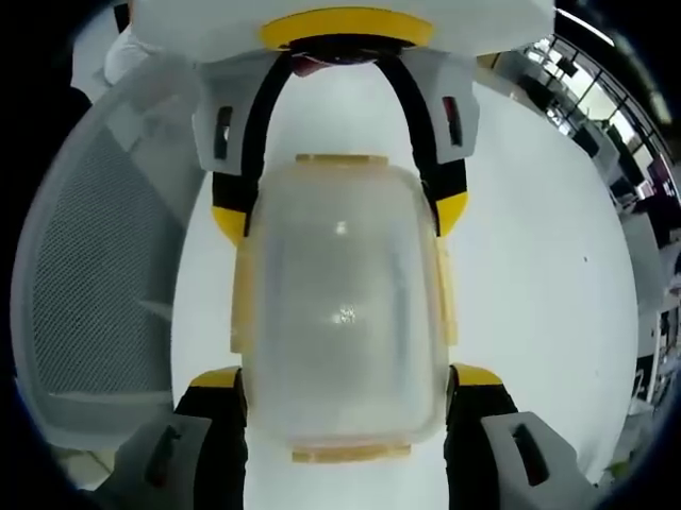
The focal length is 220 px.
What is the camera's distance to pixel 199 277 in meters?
0.179

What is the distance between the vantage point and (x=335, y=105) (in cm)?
26.5

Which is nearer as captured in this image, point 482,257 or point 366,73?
point 482,257

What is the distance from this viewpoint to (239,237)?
0.152 m

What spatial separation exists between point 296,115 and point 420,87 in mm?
245

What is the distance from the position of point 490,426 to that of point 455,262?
0.173m

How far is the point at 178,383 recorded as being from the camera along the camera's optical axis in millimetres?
145

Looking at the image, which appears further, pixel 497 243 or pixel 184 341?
pixel 497 243

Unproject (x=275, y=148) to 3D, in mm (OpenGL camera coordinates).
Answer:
(-80, 133, -231)

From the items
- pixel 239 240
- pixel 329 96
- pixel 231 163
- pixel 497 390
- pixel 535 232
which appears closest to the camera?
pixel 497 390

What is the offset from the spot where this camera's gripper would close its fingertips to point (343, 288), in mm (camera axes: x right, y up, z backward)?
(-12, 36, -37)

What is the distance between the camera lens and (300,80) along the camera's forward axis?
0.290 metres

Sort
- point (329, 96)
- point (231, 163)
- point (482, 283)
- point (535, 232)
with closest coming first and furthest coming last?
point (231, 163)
point (482, 283)
point (535, 232)
point (329, 96)

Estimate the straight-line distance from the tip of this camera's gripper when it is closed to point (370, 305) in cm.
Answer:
4.3

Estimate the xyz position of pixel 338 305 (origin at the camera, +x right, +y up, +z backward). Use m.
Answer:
(-0.004, -0.031, -0.161)

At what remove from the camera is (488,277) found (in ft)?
0.655

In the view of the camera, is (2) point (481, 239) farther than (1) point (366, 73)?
No

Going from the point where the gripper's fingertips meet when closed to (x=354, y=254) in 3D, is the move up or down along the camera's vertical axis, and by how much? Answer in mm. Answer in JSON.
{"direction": "up", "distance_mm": 61}

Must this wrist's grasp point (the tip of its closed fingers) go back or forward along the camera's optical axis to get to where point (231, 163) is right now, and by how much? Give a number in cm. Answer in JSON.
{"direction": "back", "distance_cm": 2.4}

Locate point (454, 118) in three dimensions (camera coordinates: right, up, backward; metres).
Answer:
(0.053, 0.068, -0.081)

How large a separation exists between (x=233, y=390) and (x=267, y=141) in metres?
0.259

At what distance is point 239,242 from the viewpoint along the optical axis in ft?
0.500

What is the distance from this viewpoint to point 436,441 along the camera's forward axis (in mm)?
134

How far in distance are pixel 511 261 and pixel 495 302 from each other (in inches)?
2.30

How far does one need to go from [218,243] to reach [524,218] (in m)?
0.370

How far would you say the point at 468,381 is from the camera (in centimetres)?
8.4

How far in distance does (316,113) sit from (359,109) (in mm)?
60
